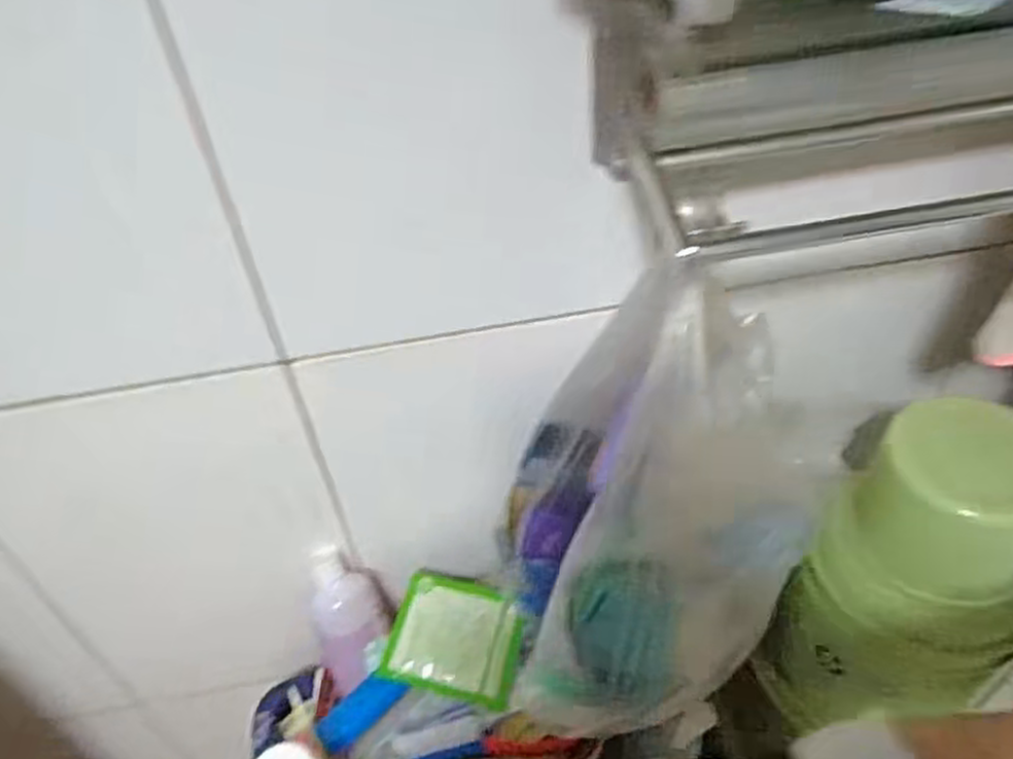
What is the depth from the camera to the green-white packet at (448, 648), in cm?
63.3
